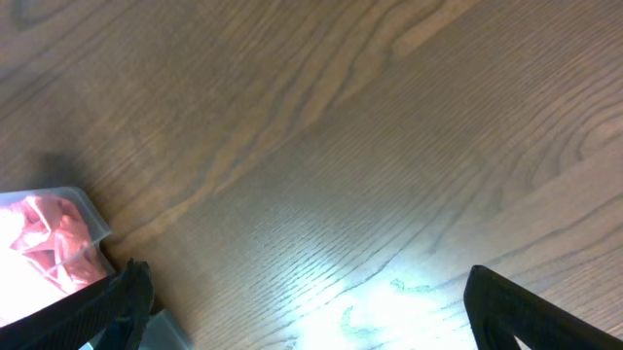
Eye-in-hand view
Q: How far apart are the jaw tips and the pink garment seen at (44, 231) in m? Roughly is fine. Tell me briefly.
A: The pink garment sits 0.30 m from the gripper's fingertips.
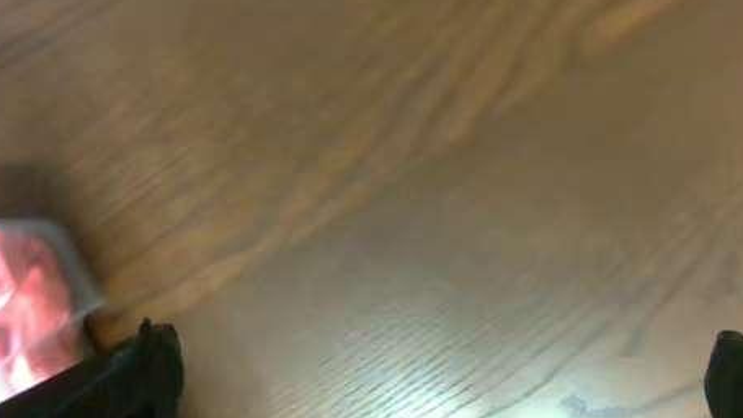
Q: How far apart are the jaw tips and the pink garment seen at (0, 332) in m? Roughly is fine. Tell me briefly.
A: The pink garment sits 0.30 m from the gripper's fingertips.
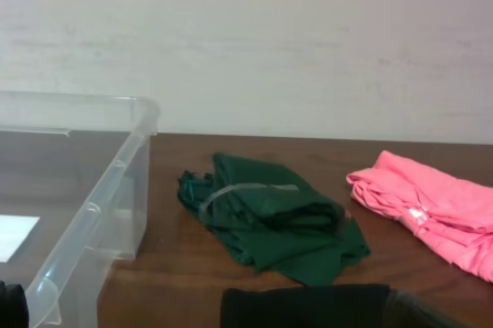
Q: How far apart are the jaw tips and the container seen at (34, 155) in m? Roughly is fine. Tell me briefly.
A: The container sits 0.34 m from the gripper's fingertips.
